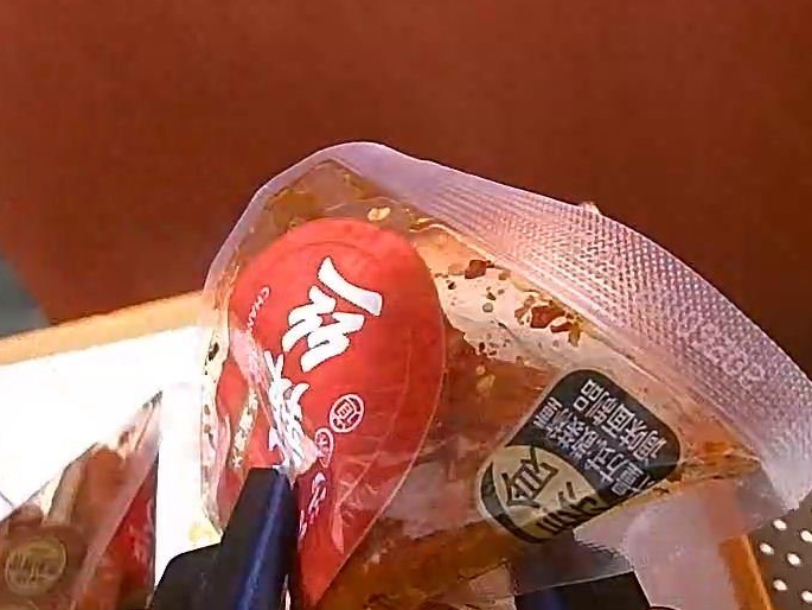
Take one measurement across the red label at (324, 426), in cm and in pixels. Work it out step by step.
Physical size: about 5.9 cm
Endpoints: (303, 598), (350, 220)
Size in the image = sqrt((350 - 303)^2 + (598 - 220)^2) = 381 px
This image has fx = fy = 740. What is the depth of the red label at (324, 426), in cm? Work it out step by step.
Depth = focal length * physical size / size in the image = 740 * 5.9 / 381 = 11.5 cm
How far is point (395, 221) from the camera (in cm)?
11.6
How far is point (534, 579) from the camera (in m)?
0.088
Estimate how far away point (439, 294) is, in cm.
10.5
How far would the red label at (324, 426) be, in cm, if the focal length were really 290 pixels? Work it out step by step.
Depth = focal length * physical size / size in the image = 290 * 5.9 / 381 = 4.5 cm
